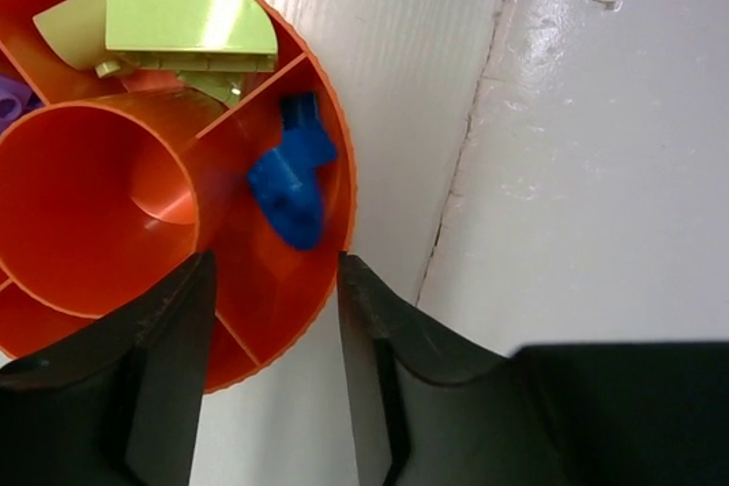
**The central cup should sit in the middle of the final image. Adding canvas is not allowed, only trimming: which side, right or left?**
right

**If a vertical line through the gripper splits the frame and I delete the piece holding the central cup, is it the right or left piece that gets deleted?**
left

